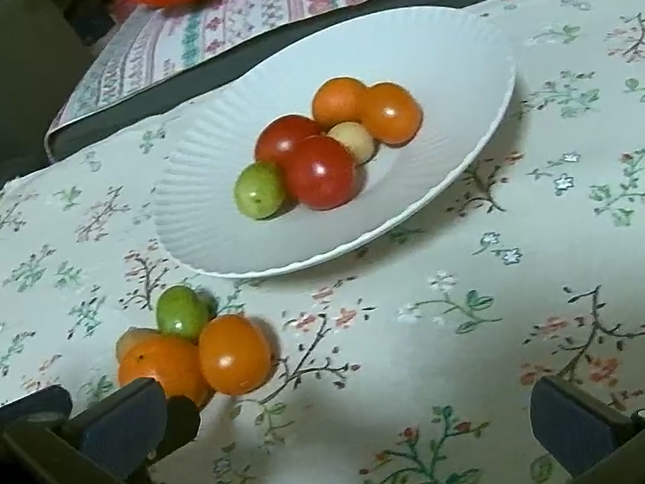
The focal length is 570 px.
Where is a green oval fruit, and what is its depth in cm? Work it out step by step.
Position in the image: (261, 184)
Endpoints: (260, 162), (260, 219)
Span in pixels = 219 - 162 = 57 px
Actual span: about 3.0 cm
Distance from the camera = focal length * actual span / span in pixels = 570 * 3.0 / 57 = 30.0 cm
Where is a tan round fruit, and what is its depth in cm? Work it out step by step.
Position in the image: (350, 132)
Endpoints: (338, 124), (372, 156)
Span in pixels = sqrt((372 - 338)^2 + (156 - 124)^2) = 47 px
Actual span: about 2.5 cm
Distance from the camera = focal length * actual span / span in pixels = 570 * 2.5 / 47 = 30.3 cm
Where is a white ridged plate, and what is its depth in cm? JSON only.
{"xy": [451, 57], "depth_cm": 30.3}
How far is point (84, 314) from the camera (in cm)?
34.1
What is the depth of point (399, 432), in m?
0.202
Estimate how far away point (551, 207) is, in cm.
24.6
